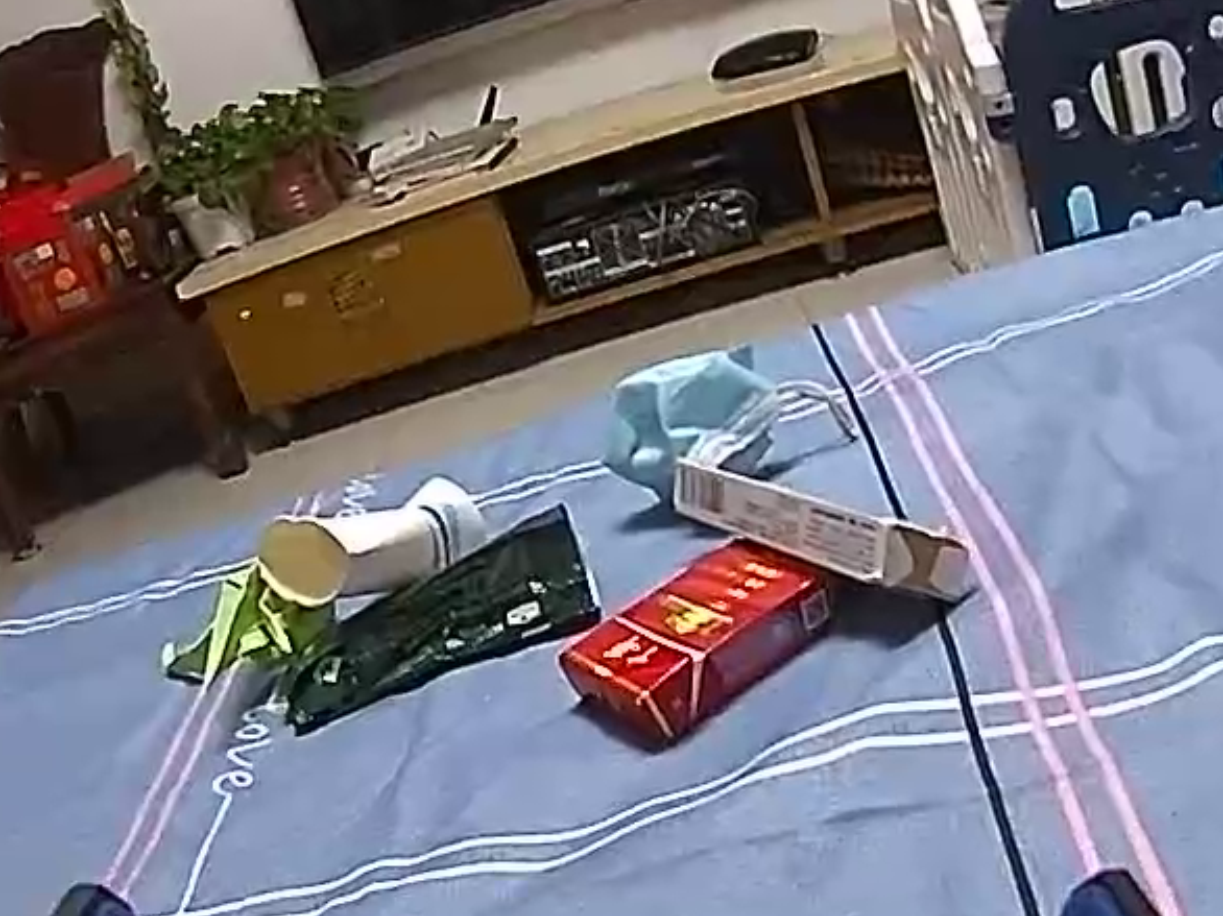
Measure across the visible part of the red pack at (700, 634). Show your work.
True span ~ 9.2 cm
Endpoints: (601, 706), (799, 564)
Span in the image = sqrt((799 - 601)**2 + (706 - 564)**2) = 244 px
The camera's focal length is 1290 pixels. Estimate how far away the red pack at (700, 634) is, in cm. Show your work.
Depth = focal length * true span / span in the image = 1290 * 9.2 / 244 = 48.6 cm
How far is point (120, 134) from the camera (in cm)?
273.8
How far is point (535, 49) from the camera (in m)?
2.63
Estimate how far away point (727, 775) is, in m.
0.40
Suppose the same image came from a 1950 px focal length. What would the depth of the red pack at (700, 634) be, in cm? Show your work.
Depth = focal length * true span / span in the image = 1950 * 9.2 / 244 = 73.5 cm
